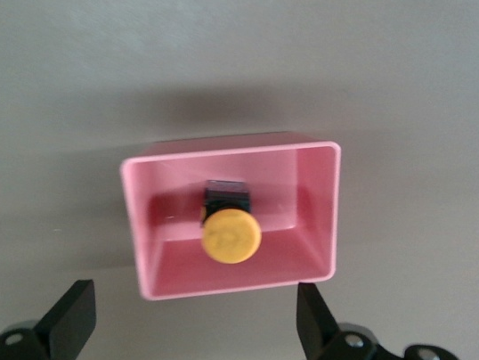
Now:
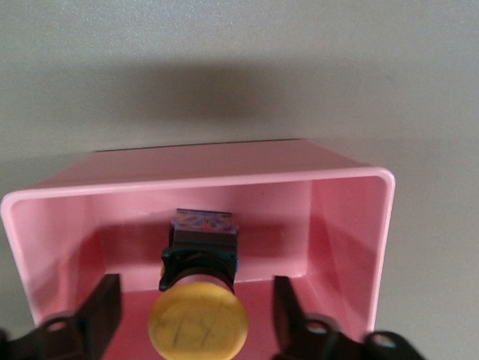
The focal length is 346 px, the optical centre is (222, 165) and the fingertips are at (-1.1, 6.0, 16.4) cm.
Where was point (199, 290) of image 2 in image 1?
[231, 213]
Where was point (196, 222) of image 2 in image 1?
[222, 187]
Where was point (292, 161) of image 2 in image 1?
[282, 142]
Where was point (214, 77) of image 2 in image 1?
[232, 92]
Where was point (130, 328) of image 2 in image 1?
[180, 260]
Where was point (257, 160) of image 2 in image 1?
[262, 142]
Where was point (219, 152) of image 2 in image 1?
[237, 139]
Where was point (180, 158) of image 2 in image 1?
[214, 142]
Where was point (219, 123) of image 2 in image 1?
[235, 122]
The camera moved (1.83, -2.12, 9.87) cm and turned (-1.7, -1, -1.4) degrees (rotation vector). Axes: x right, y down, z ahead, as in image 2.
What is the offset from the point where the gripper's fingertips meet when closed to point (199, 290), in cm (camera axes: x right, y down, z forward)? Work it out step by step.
In image 1: (231, 213)
Lens distortion: small
With the camera's turn undone = (231, 213) rotated by (1.7, 1, 1.4) degrees = (236, 203)
Disparity in y = 203 - 290 = -87 px
Pixels from centre = 203 - 165 = 38 px
Depth = (focal length · move down - pixels from centre · move ahead) / disparity = (346 · (-2.12) - 38 · 9.87) / (-87) = (-733.52 - 375.06) / (-87) = -1108.58 / (-87) = 12.7 cm
Right of the camera = (x - centre x) · depth / focal length = (199 - 222) · 12.7 / 346 = -0.8 cm
Down from the camera = (y - centre y) · depth / focal length = (290 - 165) · 12.7 / 346 = 4.6 cm
Offset = (right, down, depth) - fingertips = (-0.8, 4.6, 12.7) - (-1.1, 6.0, 16.4) = (0.3, -1.4, -3.7) cm
Between the fingers? maybe
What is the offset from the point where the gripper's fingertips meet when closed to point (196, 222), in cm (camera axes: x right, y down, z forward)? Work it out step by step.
In image 1: (222, 187)
Lens distortion: small
With the camera's turn undone = (222, 187) rotated by (1.7, 1, 1.4) degrees = (228, 177)
Disparity in y = 177 - 222 = -45 px
Pixels from centre = 177 - 165 = 12 px
Depth = (focal length · move down - pixels from centre · move ahead) / disparity = (346 · (-2.12) - 12 · 9.87) / (-45) = (-733.52 - 118.44) / (-45) = -851.96 / (-45) = 18.9 cm
Right of the camera = (x - centre x) · depth / focal length = (196 - 222) · 18.9 / 346 = -1.4 cm
Down from the camera = (y - centre y) · depth / focal length = (222 - 165) · 18.9 / 346 = 3.1 cm
Offset = (right, down, depth) - fingertips = (-1.4, 3.1, 18.9) - (-1.1, 6.0, 16.4) = (-0.3, -2.9, 2.5) cm
Between the fingers? no
